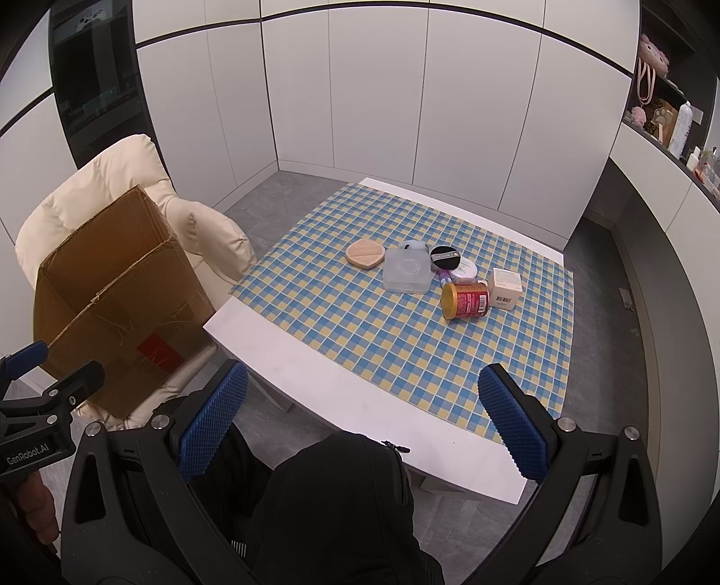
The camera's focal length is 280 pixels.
point (366, 173) observed depth = 145 centimetres
distance camera to the checked cloth at pixel (396, 342) = 40 centimetres
estimated 3D distance, the checked cloth at pixel (396, 342) to point (435, 80) = 113 centimetres
point (171, 283)-point (339, 325) closer to camera = point (171, 283)
point (456, 299) depth from viewpoint = 38 centimetres
point (295, 123) / point (171, 283) distance = 140 centimetres
point (366, 173) to point (416, 195) dist = 89 centimetres
estimated 3D distance, point (339, 325) to point (456, 299) = 18 centimetres
